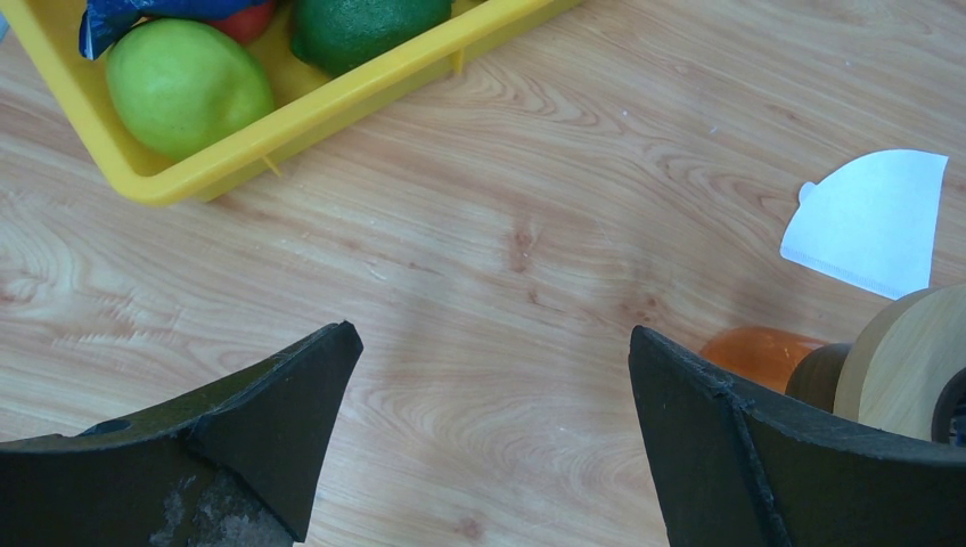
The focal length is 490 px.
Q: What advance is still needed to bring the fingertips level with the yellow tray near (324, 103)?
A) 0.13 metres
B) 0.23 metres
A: A)
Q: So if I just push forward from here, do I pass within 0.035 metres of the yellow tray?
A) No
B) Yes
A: A)
